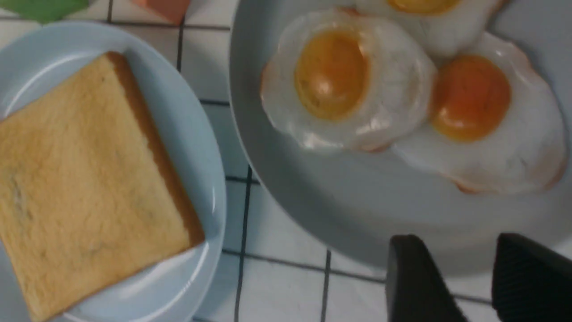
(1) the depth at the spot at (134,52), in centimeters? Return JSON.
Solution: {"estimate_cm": 22.9}
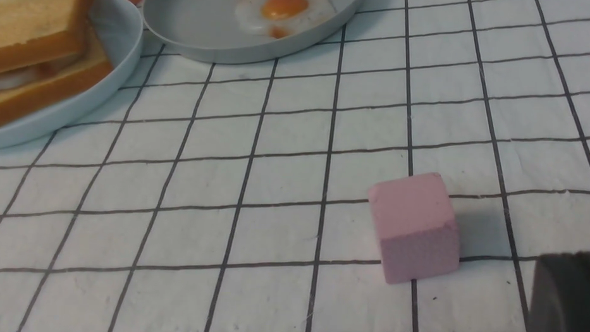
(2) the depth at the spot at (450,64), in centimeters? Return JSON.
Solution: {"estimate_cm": 38.1}
